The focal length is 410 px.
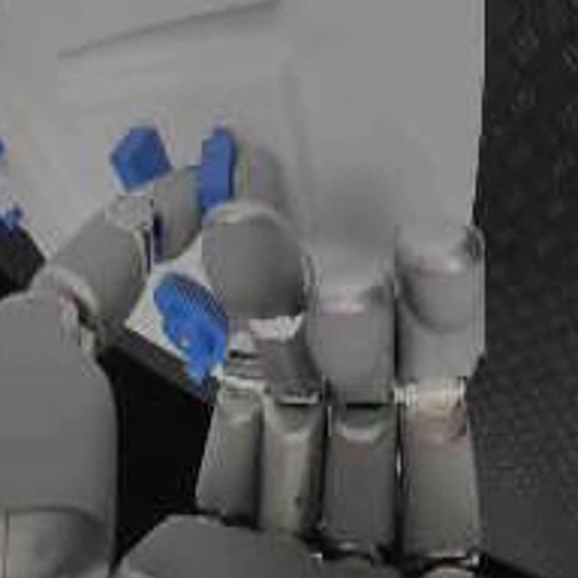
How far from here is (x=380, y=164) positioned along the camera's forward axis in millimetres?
118

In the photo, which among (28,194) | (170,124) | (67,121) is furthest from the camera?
(28,194)

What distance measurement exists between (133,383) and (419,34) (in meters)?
0.495

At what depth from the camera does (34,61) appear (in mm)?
155

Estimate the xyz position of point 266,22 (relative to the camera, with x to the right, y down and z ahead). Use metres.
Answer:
(-0.004, -0.058, 0.104)

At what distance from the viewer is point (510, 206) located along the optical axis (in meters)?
0.112

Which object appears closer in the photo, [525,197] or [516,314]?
[525,197]

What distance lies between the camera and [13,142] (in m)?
0.198

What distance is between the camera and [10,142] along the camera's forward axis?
0.653 ft

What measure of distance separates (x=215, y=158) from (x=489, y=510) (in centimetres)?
23.7

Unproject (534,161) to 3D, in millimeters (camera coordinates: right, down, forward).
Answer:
(67, -26, 100)

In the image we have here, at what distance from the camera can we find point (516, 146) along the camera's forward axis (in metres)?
0.101

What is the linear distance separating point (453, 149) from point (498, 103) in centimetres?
1.5

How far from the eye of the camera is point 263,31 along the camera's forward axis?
10.6 cm

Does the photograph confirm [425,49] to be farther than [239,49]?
No

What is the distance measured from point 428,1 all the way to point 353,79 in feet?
0.088

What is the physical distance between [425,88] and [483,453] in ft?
0.528

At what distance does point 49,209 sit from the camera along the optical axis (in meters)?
0.248

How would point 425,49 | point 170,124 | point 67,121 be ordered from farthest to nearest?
1. point 67,121
2. point 170,124
3. point 425,49

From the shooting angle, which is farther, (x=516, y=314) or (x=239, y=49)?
(x=516, y=314)

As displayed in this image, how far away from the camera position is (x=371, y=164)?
119 millimetres

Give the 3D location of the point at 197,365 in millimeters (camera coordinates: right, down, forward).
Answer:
(-56, 38, 245)

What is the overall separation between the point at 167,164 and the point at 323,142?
0.060 meters
